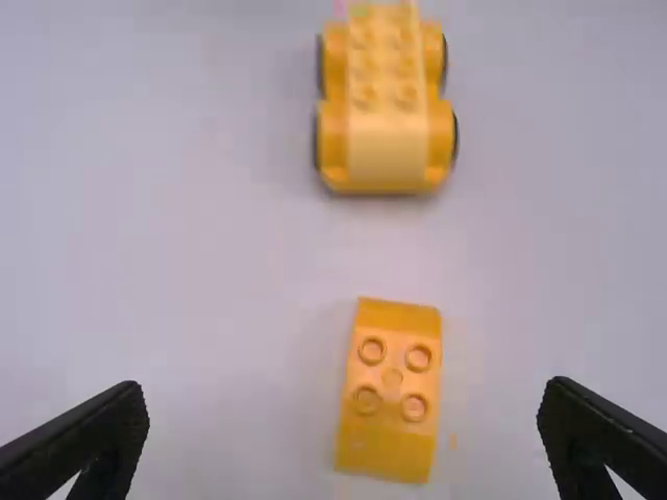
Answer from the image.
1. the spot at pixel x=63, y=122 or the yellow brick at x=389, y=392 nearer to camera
yellow brick at x=389, y=392
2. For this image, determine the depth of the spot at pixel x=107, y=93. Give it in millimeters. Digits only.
212
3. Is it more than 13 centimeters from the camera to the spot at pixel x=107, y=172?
Yes
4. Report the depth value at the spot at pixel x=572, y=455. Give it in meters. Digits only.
0.082
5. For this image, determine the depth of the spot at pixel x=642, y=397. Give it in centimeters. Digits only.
15.1
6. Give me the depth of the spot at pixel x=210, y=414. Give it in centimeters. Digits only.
15.1
